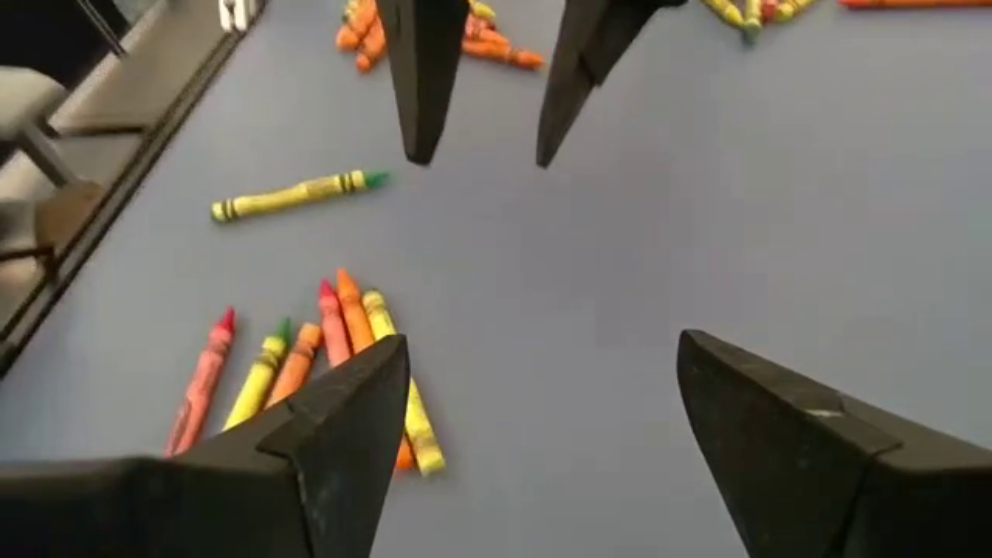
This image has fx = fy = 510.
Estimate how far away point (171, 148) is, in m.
0.305
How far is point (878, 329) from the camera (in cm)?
18.2
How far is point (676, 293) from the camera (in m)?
0.201
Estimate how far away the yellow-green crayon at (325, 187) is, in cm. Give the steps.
Real size: about 8.8 cm
Opposite edges: (213, 213), (386, 174)
Size in the image = sqrt((386 - 213)^2 + (213 - 174)^2) = 177 px
Distance from the camera = focal length * real size / size in the image = 510 * 8.8 / 177 = 25.4 cm
